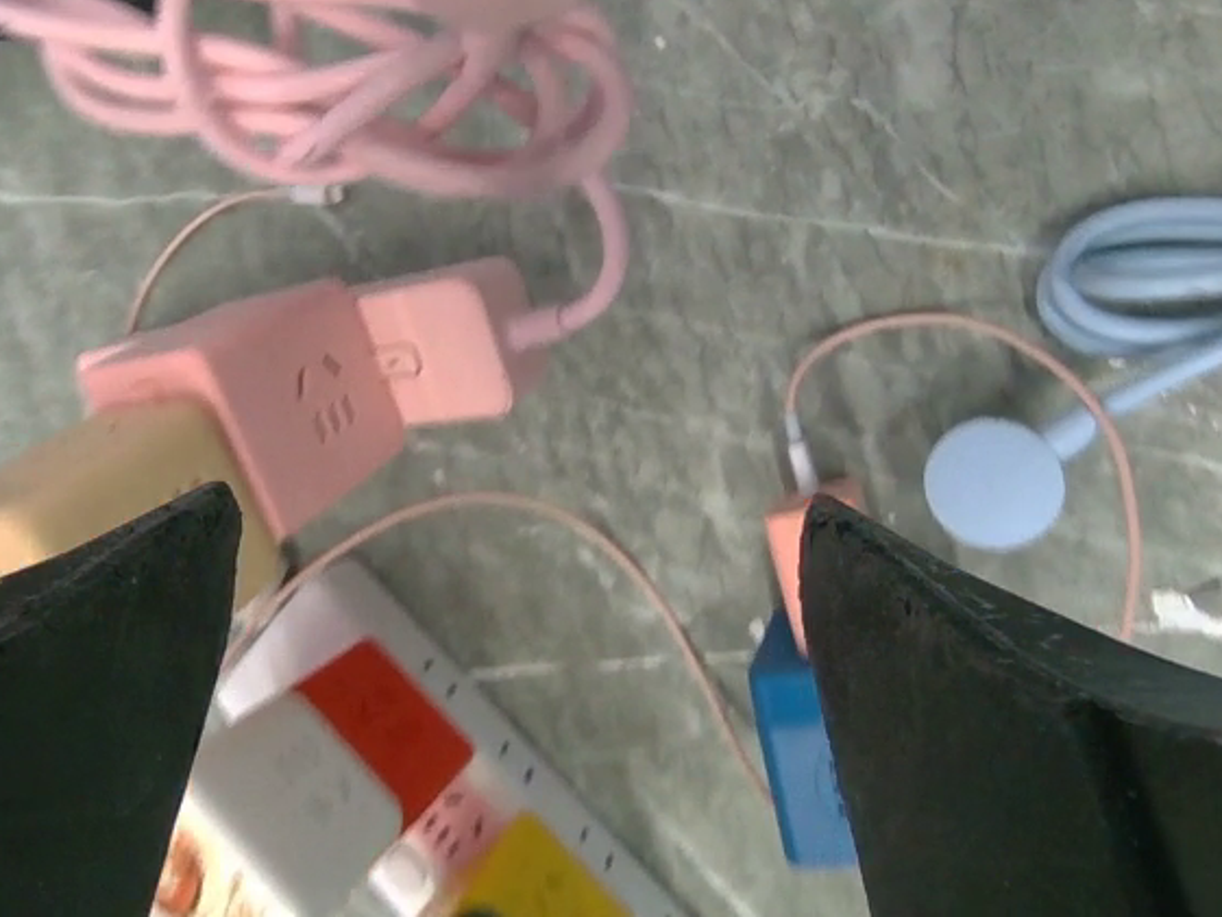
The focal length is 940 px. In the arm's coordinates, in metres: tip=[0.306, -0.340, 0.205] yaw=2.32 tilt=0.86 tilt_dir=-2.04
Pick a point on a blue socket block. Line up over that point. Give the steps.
Blue socket block: at (787, 711)
Where the gripper would land: (746, 407)
Gap right in the image: about 0.026 m
Gap up in the image: about -0.080 m
Image right, in the arm's axes = (cos(yaw), sin(yaw)) = (cos(2.32), sin(2.32)) = (-0.681, 0.732)
Image up, in the arm's axes = (-sin(yaw), cos(yaw)) = (-0.732, -0.681)
Move = gap right * image right + gap up * image up = 0.026 * (-0.681, 0.732) + (-0.080) * (-0.732, -0.681) = (0.041, 0.074) m
New position = tip + move = (0.306, -0.340) + (0.041, 0.074) = (0.347, -0.266) m
Distance to move = sqrt(0.041^2 + 0.074^2) = 0.085 m
Lined up already (within 0.02 m)? 0.085 >= 0.02, so no
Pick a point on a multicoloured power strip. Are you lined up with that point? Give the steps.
Multicoloured power strip: at (504, 817)
Where the gripper would land: (746, 407)
Gap right in the image: about -0.077 m
Gap up in the image: about -0.149 m
Image right, in the arm's axes = (cos(yaw), sin(yaw)) = (cos(2.32), sin(2.32)) = (-0.681, 0.732)
Image up, in the arm's axes = (-sin(yaw), cos(yaw)) = (-0.732, -0.681)
Move = gap right * image right + gap up * image up = -0.077 * (-0.681, 0.732) + (-0.149) * (-0.732, -0.681) = (0.162, 0.045) m
New position = tip + move = (0.306, -0.340) + (0.162, 0.045) = (0.468, -0.295) m
Distance to move = sqrt(0.162^2 + 0.045^2) = 0.168 m
Lined up (within 0.02 m)? 0.168 >= 0.02, so no
